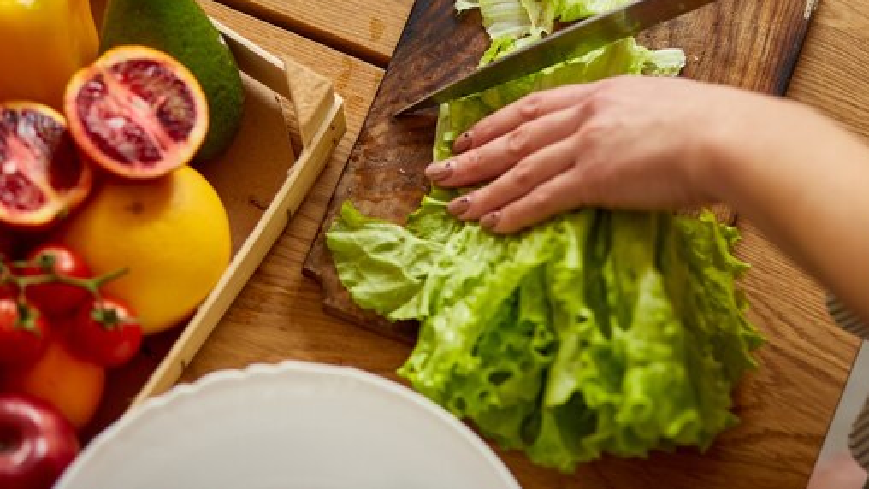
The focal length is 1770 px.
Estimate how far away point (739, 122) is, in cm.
79.1
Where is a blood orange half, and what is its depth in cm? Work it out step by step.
Location: (137, 111)
Edge pixels: (67, 88), (204, 135)
Size in pixels = sqrt((204 - 67)^2 + (135 - 88)^2) = 145 px
True size ≈ 7.0 cm
Depth = focal length * true size / size in pixels = 1770 * 7.0 / 145 = 85.4 cm
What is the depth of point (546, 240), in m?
0.861
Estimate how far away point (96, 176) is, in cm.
85.6
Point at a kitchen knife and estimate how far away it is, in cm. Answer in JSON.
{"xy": [662, 7], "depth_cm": 88.3}
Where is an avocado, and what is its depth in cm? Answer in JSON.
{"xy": [178, 38], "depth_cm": 87.6}
